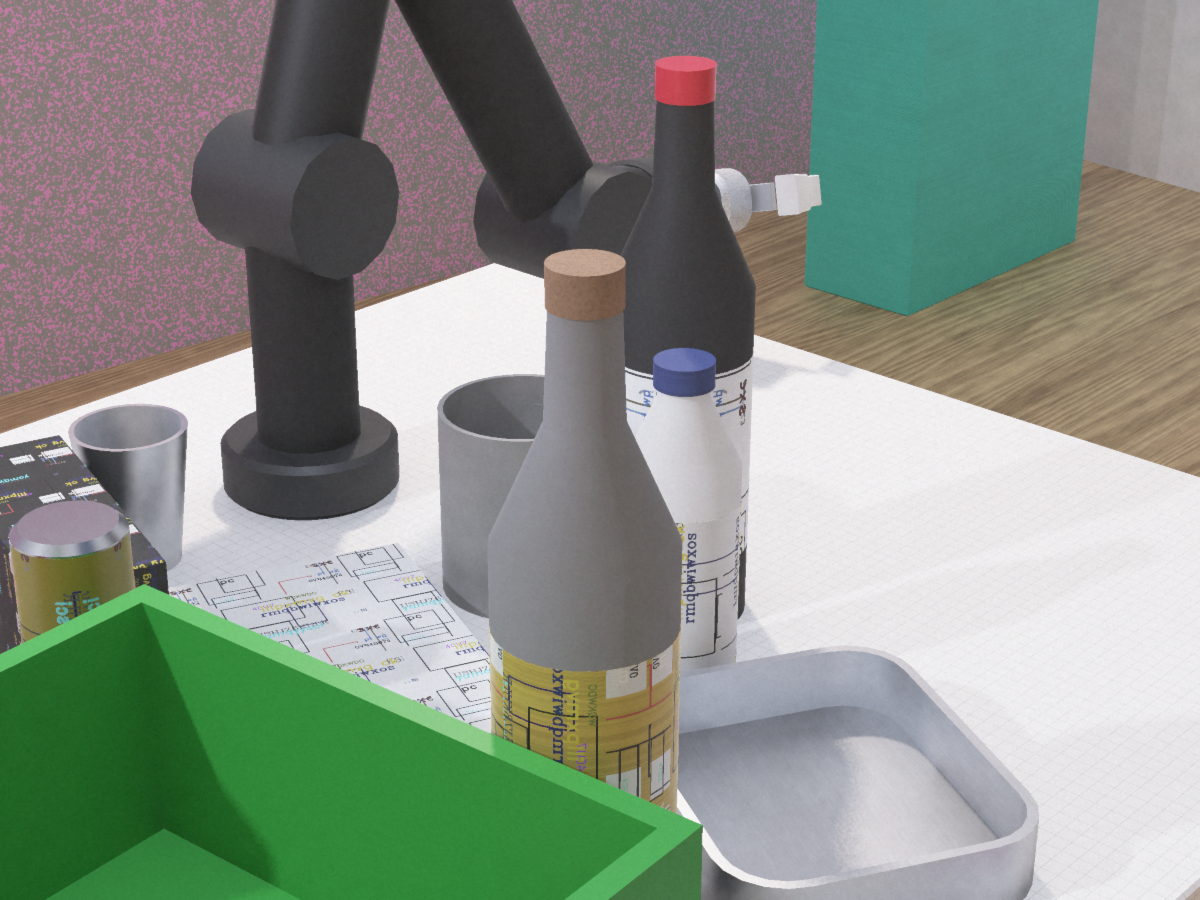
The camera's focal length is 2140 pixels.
distance from camera to the spot at column 397, row 451, in centimetres?
130.1 cm
Which lies at the greater depth: the cup at column 140, row 469 or the bottle at column 587, row 561?
the cup
ok so the spot at column 752, row 267 and the spot at column 1028, row 851, which one is further away from the camera in this shot
the spot at column 752, row 267
Which is closer to the camera if you compare the spot at column 967, row 808 and the spot at column 491, row 227?
the spot at column 967, row 808
